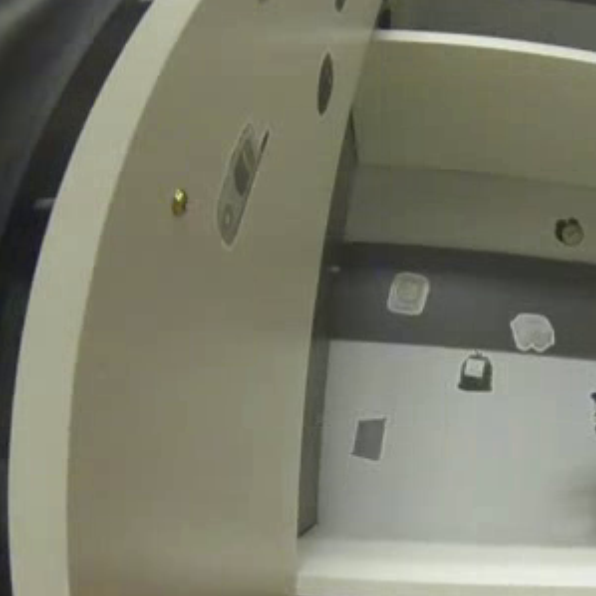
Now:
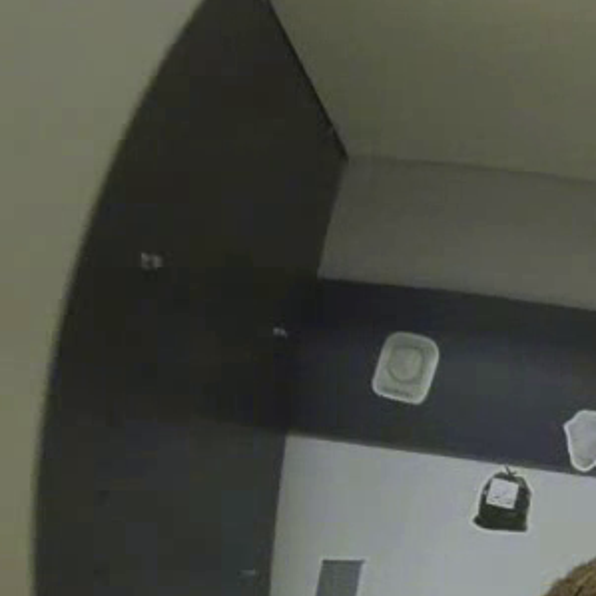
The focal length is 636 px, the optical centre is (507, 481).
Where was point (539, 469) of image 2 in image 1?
[496, 351]
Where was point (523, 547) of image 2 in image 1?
[490, 402]
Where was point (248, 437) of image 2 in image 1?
[312, 345]
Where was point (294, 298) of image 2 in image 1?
[332, 256]
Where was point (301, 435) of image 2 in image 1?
[340, 340]
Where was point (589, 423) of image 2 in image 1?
[525, 321]
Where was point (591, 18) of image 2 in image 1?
[522, 88]
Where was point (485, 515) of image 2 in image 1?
[464, 382]
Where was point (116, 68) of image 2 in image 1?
[339, 119]
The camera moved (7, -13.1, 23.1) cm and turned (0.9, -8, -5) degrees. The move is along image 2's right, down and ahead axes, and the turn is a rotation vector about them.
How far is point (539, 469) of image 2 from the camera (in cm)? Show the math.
Match in image 1: (496, 351)
Lens distortion: too large to triangulate
Depth by eye ~ 41.8 cm
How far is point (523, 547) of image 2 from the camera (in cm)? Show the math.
Match in image 1: (490, 402)
Lens distortion: too large to triangulate
Depth by eye ~ 42.2 cm
